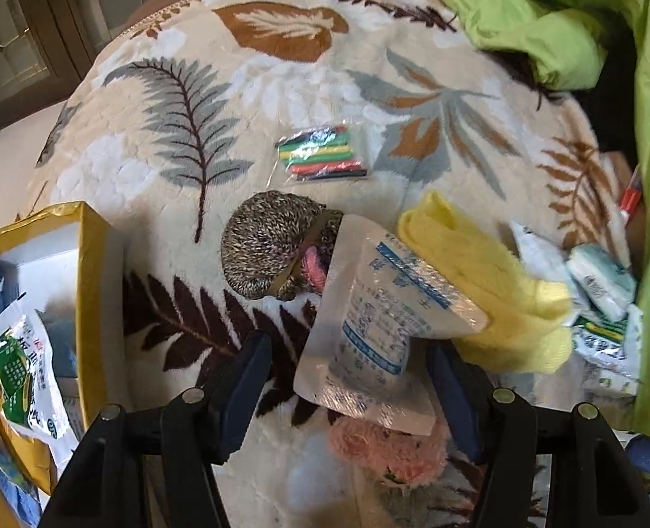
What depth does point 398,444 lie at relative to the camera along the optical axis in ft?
0.378

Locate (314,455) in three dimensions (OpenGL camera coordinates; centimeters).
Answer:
(-0.7, -9.5, -13.2)

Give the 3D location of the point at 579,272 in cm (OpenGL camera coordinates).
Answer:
(15.2, -0.6, -13.8)

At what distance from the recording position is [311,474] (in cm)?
12.8

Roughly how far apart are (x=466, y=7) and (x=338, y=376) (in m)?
0.429

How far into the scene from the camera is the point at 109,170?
0.570 feet

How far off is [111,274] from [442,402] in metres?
0.166

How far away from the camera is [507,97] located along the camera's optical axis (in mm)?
228

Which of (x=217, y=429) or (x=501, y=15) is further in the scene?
(x=501, y=15)

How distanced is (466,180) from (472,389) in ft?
0.515

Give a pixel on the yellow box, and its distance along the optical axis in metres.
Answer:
[86,296], 0.108 metres

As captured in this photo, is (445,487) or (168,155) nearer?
(445,487)

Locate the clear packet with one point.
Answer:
(377, 311)

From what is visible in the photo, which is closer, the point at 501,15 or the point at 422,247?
the point at 422,247

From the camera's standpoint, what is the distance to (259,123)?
0.190 meters

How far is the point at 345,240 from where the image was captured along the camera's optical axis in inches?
4.63

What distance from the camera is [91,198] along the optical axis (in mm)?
166

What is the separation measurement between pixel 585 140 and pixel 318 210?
28.0cm

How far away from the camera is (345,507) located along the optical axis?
0.400 feet
